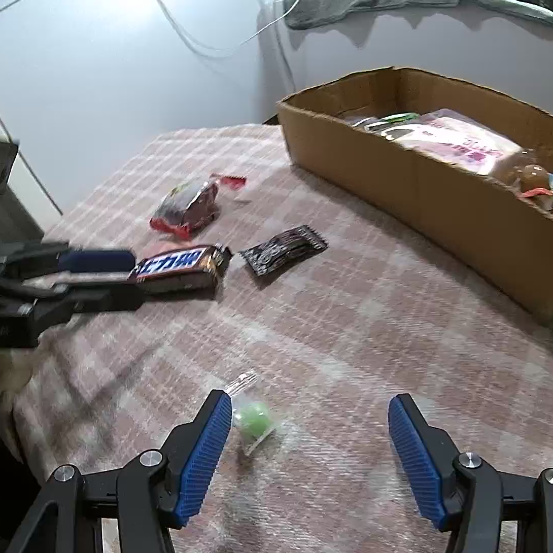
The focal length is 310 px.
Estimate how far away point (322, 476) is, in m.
0.123
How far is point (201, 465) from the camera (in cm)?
8.1
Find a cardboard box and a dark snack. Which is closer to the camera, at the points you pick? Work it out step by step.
Cardboard box: at (526, 249), depth ≈ 12.1 cm
Dark snack: at (298, 243), depth ≈ 19.3 cm
Depths: 12.1 < 19.3
Closer to the camera: cardboard box
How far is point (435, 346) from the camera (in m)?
0.148
